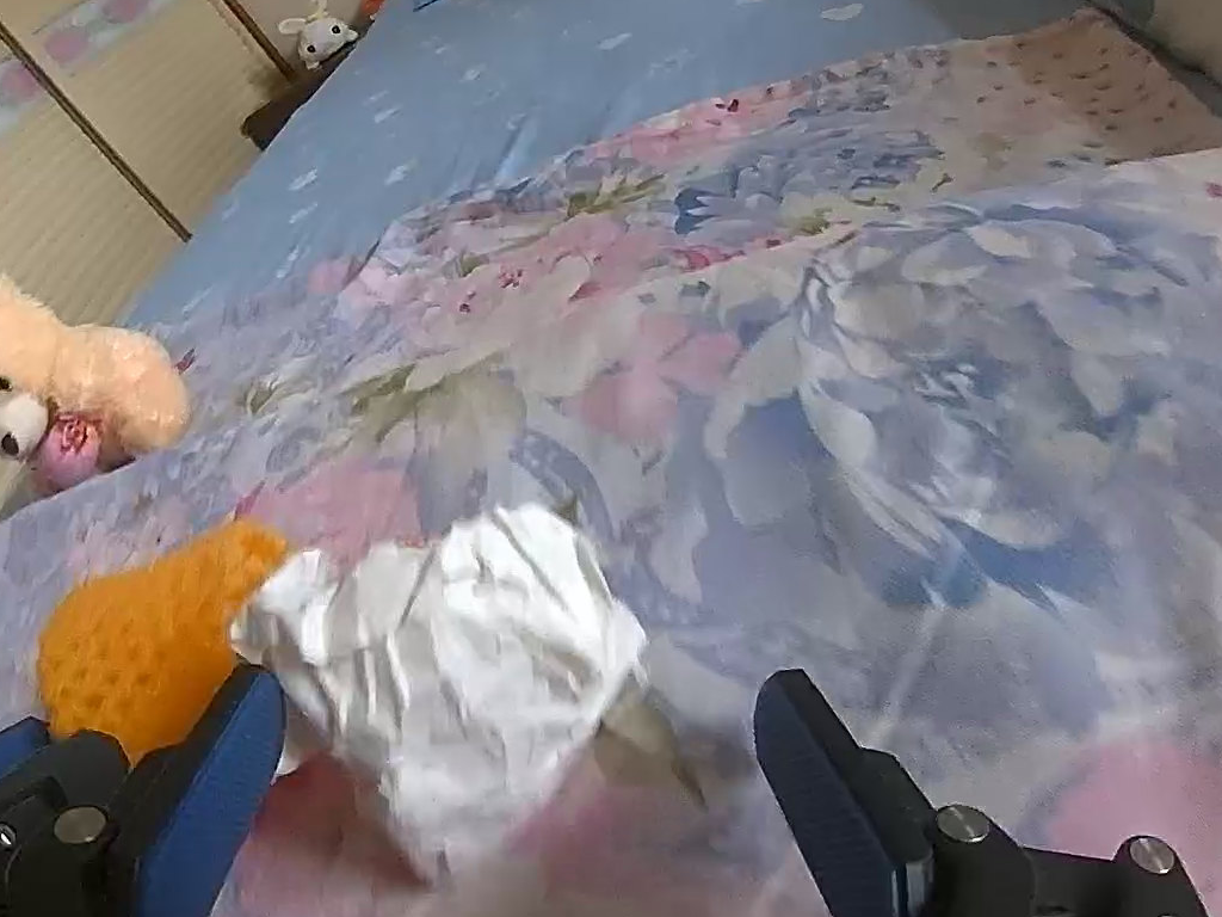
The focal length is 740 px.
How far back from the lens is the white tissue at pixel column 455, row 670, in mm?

109 millimeters.

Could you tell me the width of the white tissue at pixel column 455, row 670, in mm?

55 millimeters.

